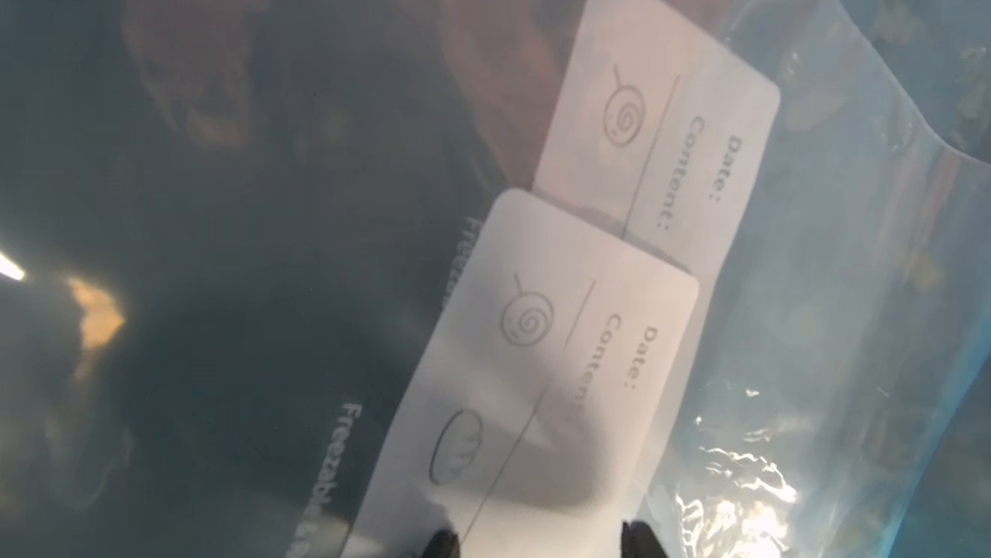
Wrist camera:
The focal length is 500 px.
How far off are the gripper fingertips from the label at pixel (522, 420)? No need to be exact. ~2 centimeters
